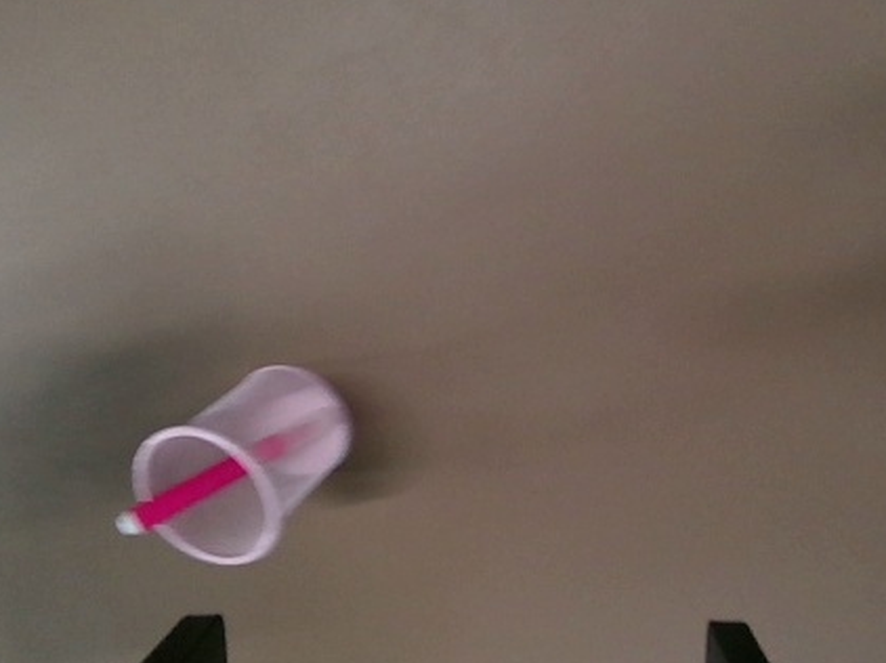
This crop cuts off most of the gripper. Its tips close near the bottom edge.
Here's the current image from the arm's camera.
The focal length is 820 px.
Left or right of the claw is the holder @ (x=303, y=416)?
left
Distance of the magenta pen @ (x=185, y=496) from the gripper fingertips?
about 35.8 cm
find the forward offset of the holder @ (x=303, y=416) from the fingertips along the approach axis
about 33.2 cm
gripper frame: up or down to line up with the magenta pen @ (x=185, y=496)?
down
